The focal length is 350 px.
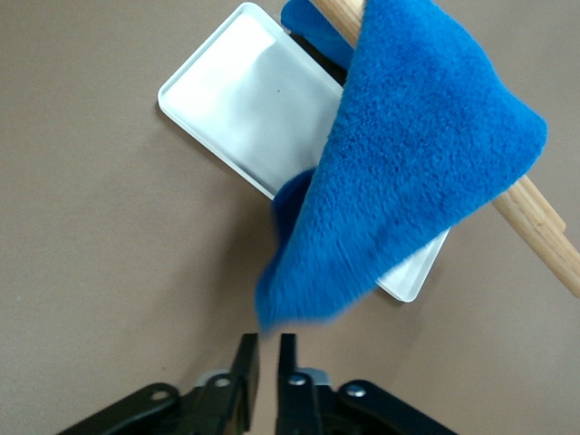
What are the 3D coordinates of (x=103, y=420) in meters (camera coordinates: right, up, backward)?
(-0.053, -0.056, -0.097)

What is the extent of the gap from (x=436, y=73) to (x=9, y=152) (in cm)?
22.1

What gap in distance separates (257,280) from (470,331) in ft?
0.670

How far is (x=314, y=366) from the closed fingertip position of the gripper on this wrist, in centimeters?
10.0

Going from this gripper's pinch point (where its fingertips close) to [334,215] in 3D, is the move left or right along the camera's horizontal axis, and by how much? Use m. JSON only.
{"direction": "right", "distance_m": 0.027}

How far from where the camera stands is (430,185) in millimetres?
136

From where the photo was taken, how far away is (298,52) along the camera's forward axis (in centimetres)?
26.3

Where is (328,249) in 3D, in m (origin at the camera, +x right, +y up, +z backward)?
(0.014, -0.011, -0.142)

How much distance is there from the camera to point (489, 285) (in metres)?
0.326

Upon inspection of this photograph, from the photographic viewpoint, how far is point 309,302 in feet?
0.489

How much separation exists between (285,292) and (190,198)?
112 millimetres

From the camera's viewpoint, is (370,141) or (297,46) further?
(297,46)

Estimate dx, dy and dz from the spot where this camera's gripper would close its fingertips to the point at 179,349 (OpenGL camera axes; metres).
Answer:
(-0.060, -0.017, -0.053)

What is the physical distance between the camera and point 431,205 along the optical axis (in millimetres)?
138

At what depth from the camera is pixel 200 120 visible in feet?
0.765

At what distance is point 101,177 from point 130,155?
0.071 ft

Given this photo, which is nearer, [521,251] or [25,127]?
[25,127]

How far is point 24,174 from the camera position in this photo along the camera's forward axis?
0.196 m

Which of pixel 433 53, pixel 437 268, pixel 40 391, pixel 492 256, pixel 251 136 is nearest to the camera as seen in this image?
pixel 433 53

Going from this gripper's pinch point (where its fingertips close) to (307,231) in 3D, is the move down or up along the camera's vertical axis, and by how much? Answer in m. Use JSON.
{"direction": "up", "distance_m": 0.058}

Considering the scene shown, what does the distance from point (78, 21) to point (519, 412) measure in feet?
1.542

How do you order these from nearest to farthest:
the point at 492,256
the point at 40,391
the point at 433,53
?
the point at 433,53, the point at 40,391, the point at 492,256

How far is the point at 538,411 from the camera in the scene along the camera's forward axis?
0.335m

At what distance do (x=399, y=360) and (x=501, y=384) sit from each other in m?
0.121

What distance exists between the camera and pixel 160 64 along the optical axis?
0.230m

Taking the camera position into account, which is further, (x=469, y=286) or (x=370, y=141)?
(x=469, y=286)

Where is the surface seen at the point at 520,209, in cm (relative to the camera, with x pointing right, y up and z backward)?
(10.4, 0.5, -15.9)
